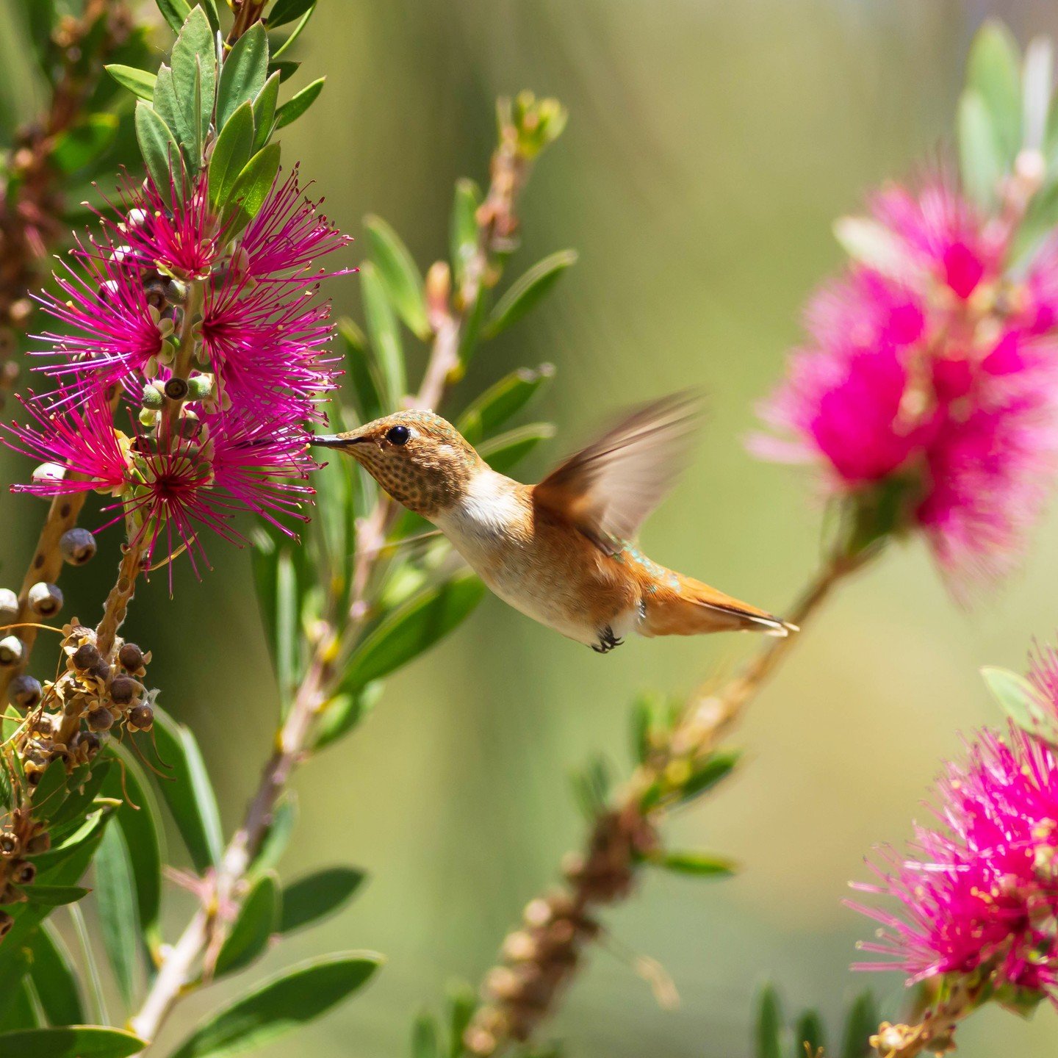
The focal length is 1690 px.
Tell which is farther away: the hummingbird or the green leaf at (141,842). The hummingbird
Estimate, in the real 3D scene, the distance from the green leaf at (141,842) to the hummingbird at (559,522). 9.4 cm
From this vantage point, how far off is the narrow pointed leaf at (117,909)? 24.5 cm
How much distance lies between the brown seed pod cluster at (557,933) and the narrow pointed leaf at (117,909), point to point? 9.6 cm
Depth of the brown seed pod cluster at (557,933) from the viewer? 31.3 cm
What's the camera's distance to the spot at pixel (656,792)? 31.4 cm
Distance from camera: which is greater, the spot at pixel (964,300) or the spot at pixel (78,709)? The spot at pixel (964,300)
How far are the spot at pixel (964,300) and the spot at pixel (901,383) from each other? 2.2 cm
